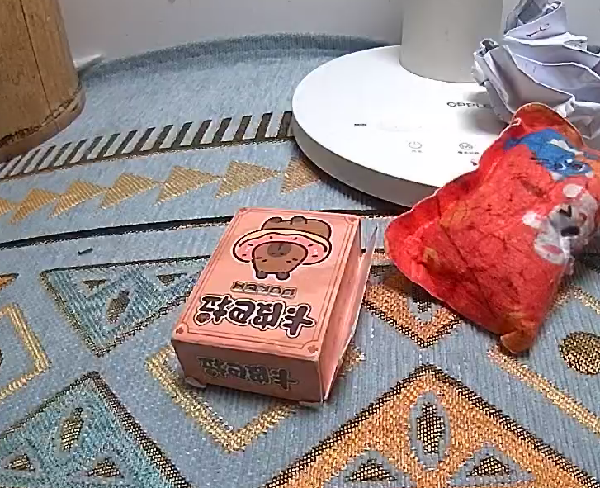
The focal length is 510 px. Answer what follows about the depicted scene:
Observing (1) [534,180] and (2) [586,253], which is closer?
(1) [534,180]

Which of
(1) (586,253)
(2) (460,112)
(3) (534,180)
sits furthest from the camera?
(2) (460,112)

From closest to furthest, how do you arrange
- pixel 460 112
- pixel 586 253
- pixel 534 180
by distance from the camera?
pixel 534 180 < pixel 586 253 < pixel 460 112

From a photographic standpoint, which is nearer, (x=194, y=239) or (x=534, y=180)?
(x=534, y=180)

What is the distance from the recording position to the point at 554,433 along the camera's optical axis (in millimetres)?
112

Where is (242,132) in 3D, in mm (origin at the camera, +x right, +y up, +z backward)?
(-28, 55, -243)

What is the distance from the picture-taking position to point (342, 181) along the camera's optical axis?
0.202 m

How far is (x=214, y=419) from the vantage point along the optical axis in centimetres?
12.7

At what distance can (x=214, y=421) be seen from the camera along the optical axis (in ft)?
0.415

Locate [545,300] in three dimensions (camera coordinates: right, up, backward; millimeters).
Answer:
(68, -14, -130)

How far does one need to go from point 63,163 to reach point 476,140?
20.2cm

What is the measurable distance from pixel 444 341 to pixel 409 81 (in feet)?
0.485

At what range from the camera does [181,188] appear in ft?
0.694

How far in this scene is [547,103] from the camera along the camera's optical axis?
0.175 m

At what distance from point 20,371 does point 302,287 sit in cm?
9.9

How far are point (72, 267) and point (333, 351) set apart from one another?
4.45 inches

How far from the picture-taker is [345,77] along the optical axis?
0.800 feet

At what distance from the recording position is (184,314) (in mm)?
130

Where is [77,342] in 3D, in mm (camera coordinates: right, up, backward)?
(-73, -28, -153)

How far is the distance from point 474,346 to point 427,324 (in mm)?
15

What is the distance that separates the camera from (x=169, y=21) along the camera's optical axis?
0.305 metres

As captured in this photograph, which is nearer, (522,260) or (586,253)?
(522,260)
